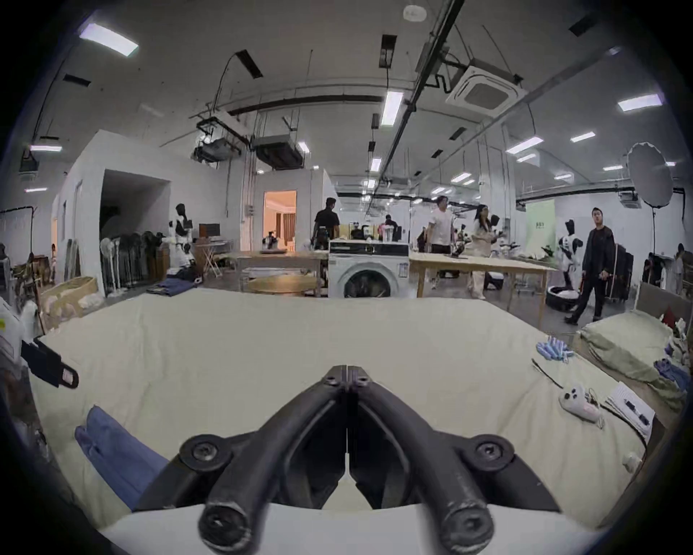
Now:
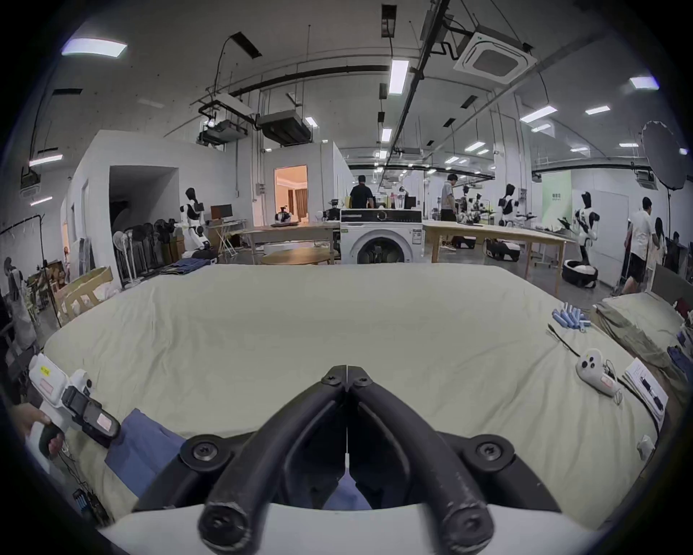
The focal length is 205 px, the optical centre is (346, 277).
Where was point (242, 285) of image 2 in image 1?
[230, 315]
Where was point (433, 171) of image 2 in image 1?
[419, 201]
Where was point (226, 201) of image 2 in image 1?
[214, 220]
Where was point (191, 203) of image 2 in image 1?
[180, 219]
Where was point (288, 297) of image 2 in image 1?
[278, 331]
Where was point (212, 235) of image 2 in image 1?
[199, 254]
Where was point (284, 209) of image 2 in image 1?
[271, 234]
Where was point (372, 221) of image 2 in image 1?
[360, 253]
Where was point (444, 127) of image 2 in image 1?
[432, 158]
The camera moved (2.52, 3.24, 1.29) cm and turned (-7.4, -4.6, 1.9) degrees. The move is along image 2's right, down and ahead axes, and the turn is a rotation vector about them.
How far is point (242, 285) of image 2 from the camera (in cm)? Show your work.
Match in image 1: (230, 315)
Lens distortion: too large to triangulate
Depth by eye ≈ 74.4 cm
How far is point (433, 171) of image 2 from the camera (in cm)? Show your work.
Match in image 1: (419, 201)
Lens distortion: too large to triangulate
Depth by eye ≈ 686.3 cm
